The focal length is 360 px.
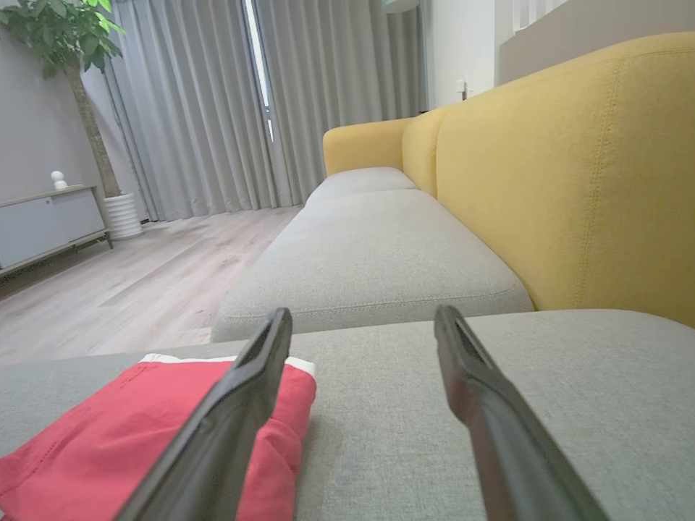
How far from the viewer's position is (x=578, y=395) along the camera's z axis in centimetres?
26.9

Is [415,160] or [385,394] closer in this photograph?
[385,394]

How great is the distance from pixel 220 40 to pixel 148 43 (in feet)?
2.134

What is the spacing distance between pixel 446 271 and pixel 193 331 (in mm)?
1021

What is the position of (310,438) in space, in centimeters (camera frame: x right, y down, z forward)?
(-2.7, 13.1, 25.4)

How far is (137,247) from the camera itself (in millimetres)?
2740

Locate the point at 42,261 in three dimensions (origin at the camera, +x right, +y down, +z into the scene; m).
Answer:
(-2.289, 0.008, 2.693)

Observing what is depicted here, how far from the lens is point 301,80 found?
333.7 cm

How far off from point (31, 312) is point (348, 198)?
1.617 meters

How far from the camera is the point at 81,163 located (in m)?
2.985

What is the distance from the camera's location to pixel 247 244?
2.382 m

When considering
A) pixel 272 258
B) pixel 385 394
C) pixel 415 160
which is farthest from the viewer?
pixel 415 160

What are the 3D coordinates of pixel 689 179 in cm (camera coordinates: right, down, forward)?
(43.5, -10.4, 43.5)

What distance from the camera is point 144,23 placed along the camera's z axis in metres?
3.246

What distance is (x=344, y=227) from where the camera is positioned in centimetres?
91.8

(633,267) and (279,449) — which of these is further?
(633,267)

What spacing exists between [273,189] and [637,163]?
343.0 cm

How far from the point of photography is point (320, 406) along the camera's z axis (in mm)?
287

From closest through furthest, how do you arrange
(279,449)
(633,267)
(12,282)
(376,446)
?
1. (279,449)
2. (376,446)
3. (633,267)
4. (12,282)

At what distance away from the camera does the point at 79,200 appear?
98.43 inches

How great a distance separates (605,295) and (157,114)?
154.27 inches

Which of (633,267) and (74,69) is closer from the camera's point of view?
(633,267)

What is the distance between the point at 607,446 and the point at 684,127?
42.5 cm
